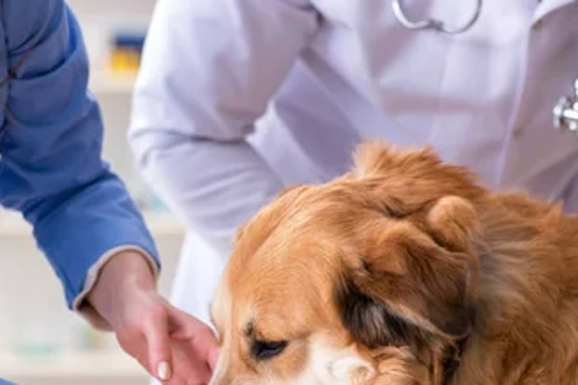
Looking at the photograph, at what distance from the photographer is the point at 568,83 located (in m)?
2.10

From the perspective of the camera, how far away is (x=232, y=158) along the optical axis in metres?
2.14

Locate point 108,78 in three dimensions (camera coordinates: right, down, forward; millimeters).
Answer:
(-614, -389, 4486)

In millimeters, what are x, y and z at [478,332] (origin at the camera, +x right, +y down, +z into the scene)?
(214, 160, 1515)

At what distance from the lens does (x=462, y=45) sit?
204cm

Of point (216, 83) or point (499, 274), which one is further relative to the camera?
point (216, 83)

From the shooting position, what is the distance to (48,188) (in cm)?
188

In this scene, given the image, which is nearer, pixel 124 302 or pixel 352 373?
pixel 352 373

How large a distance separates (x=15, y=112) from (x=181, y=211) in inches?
18.2

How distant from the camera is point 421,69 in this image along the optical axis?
206cm

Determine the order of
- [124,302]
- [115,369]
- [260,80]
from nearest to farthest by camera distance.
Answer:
[124,302]
[260,80]
[115,369]

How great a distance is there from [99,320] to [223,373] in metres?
0.33

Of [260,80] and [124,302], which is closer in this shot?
[124,302]

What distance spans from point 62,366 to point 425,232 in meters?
3.22

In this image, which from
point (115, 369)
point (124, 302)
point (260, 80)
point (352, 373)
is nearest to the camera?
point (352, 373)

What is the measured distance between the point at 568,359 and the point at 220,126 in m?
0.81

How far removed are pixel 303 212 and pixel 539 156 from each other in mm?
778

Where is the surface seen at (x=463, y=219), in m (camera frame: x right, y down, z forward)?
(0.19, 0.03, 1.48)

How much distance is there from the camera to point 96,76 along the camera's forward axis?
14.8 feet

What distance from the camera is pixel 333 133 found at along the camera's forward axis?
225 centimetres

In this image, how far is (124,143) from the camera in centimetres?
483

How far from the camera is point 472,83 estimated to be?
2.07 m

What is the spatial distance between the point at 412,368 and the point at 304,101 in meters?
0.86
